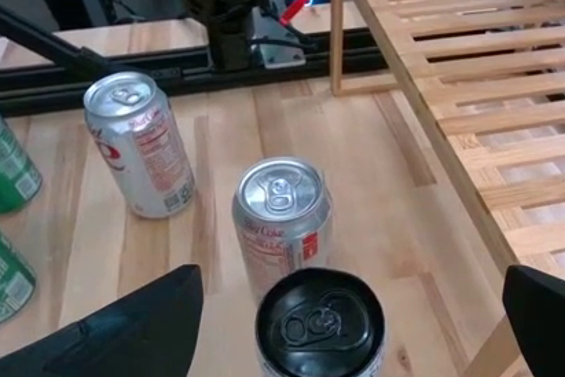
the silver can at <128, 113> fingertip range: 289 millimeters
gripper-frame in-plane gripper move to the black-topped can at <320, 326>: 12 millimeters left, then 54 millimeters down
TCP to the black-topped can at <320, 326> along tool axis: 63 millimeters
